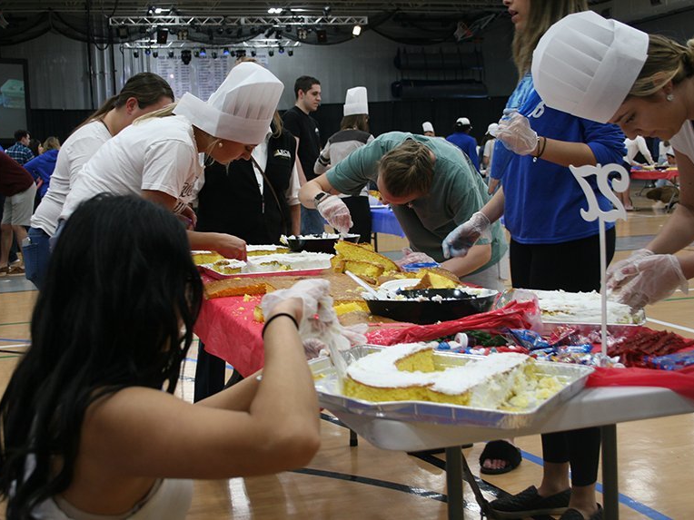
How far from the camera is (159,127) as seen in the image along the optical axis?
2.50m

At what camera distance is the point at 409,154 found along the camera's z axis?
8.67ft

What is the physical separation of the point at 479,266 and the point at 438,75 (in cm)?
1665

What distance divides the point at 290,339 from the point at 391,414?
0.18 meters

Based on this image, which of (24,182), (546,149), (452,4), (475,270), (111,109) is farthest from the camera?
(452,4)

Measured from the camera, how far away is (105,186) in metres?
2.52

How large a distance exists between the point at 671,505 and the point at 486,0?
1579 centimetres

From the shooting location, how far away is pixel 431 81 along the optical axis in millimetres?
18374

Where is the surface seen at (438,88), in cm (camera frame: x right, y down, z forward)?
(209, -393, 1835)

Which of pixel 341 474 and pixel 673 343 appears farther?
pixel 341 474

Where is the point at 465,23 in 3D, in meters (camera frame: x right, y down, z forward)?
(2.67, -5.33, 18.04)

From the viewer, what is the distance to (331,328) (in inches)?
51.1

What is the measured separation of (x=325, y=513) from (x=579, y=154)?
1.35 metres

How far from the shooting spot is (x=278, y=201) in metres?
3.64

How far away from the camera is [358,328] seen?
1.56 meters

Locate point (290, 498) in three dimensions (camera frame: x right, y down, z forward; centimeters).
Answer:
(-19, 80, 268)

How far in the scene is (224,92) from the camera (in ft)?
8.73

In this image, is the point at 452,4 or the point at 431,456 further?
the point at 452,4

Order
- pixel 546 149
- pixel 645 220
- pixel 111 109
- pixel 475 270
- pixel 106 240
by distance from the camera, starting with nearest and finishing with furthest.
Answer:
pixel 106 240 < pixel 546 149 < pixel 475 270 < pixel 111 109 < pixel 645 220

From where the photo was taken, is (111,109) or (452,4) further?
(452,4)

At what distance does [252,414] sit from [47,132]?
1692 cm

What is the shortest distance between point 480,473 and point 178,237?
6.36 feet

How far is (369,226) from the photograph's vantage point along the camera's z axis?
18.9 ft
